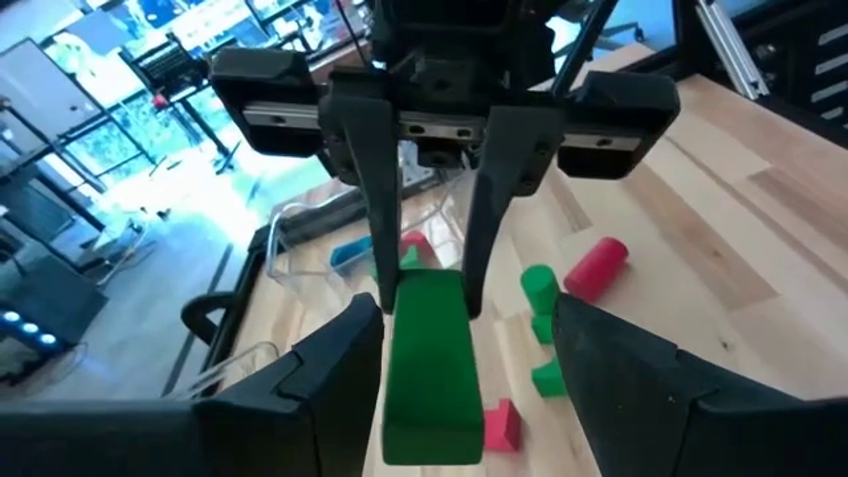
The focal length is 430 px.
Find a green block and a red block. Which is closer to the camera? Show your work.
Green block: at (433, 403), depth ~ 10.2 cm
Red block: at (590, 277), depth ~ 38.7 cm
Comparison: 10.2 < 38.7
Answer: green block
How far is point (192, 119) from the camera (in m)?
3.92
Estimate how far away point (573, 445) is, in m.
0.31
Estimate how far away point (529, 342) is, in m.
0.39
